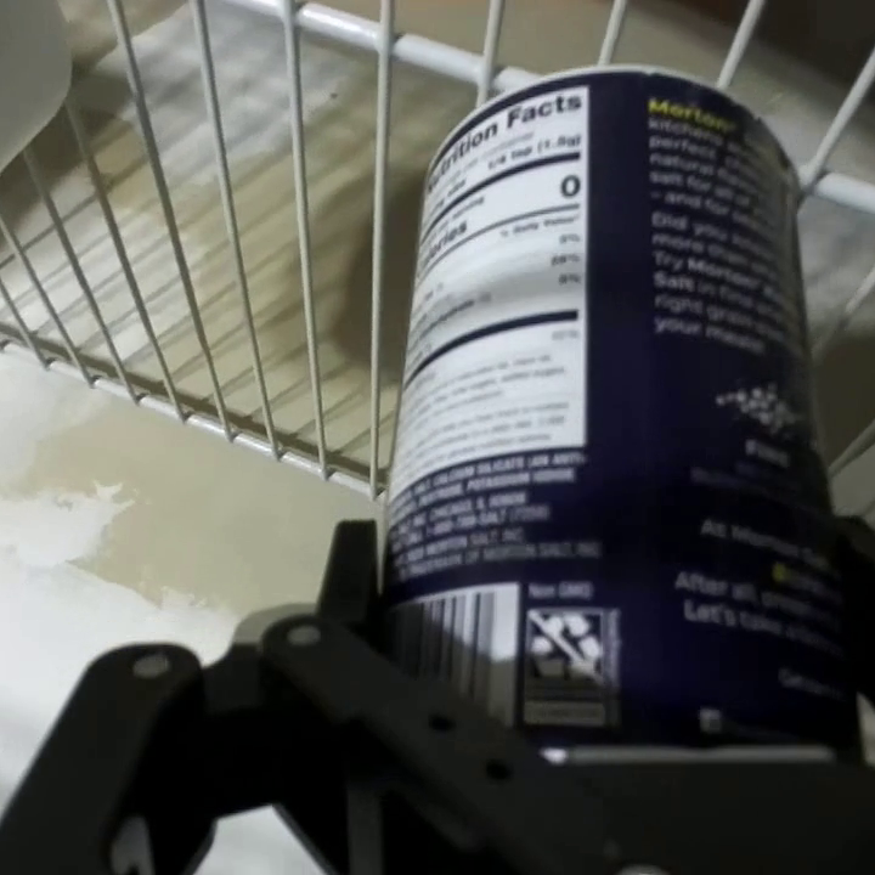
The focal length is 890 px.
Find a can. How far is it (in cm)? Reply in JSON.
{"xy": [614, 597], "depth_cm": 12.1}
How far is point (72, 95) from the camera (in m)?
0.28
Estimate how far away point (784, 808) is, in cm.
8.8
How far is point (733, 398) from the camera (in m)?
0.14
